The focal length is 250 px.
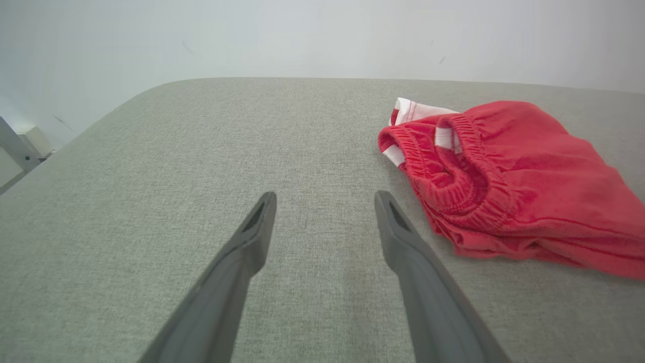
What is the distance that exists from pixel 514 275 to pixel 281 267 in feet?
0.500

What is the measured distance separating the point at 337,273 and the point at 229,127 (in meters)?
0.204

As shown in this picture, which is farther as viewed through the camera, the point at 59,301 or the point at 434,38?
the point at 434,38

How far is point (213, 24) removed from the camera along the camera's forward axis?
0.526 m

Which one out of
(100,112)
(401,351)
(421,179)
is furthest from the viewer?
(100,112)

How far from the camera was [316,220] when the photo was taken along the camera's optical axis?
0.181 m

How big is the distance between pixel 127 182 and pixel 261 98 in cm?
18.9

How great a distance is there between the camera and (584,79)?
1.862 feet

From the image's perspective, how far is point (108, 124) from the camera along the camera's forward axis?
312 millimetres

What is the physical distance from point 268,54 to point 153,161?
1.479ft

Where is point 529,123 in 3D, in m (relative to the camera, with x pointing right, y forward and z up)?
(0.178, 0.203, 0.060)

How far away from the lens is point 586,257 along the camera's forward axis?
5.64 inches

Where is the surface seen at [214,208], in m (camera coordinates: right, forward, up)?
(-0.085, 0.190, -0.013)

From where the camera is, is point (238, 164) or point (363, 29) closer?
point (238, 164)

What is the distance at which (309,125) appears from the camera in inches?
10.51

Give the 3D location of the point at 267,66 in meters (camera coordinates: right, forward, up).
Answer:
(-0.136, 0.586, 0.308)

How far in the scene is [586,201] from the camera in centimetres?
14.1

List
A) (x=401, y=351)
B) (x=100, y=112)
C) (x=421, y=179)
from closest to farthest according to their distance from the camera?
(x=401, y=351), (x=421, y=179), (x=100, y=112)

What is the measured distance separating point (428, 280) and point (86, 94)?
36.15 inches

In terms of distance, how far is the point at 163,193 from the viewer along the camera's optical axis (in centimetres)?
20.2

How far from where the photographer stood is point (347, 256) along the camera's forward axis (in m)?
0.163

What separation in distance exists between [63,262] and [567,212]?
0.332 m

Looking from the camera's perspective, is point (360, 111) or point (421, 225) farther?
point (360, 111)
